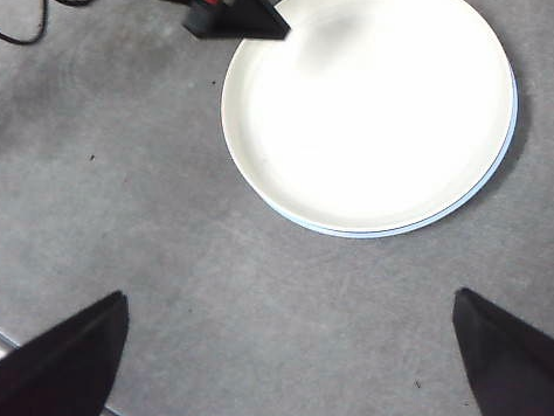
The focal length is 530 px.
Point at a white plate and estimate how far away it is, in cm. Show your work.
Pixel: (368, 123)
Endpoints: (270, 205), (469, 5)
Size in the image = sqrt((469 - 270)^2 + (205 - 5)^2) = 282 px
True size ≈ 20.3 cm
Distance = focal length * true size / size in the image = 530 * 20.3 / 282 = 38.2 cm
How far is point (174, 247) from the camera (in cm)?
39.8
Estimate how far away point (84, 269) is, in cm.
41.0
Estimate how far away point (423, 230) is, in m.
0.36
